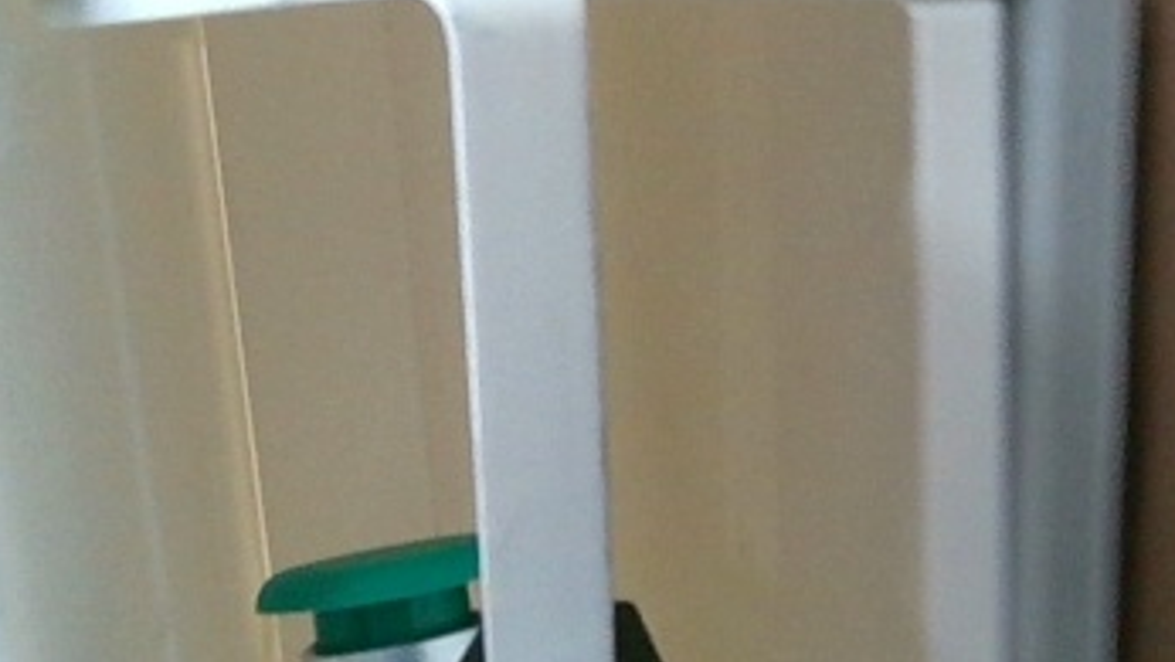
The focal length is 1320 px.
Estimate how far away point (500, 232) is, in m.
0.12
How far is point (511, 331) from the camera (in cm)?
12.3
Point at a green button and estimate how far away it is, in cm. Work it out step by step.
Location: (388, 595)
Edges: (363, 551), (382, 645)
Apparent size = sqrt((382 - 363)**2 + (645 - 551)**2) = 96 px
True size ~ 1.5 cm
Distance = focal length * true size / apparent size = 1320 * 1.5 / 96 = 20.6 cm
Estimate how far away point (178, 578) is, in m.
0.24
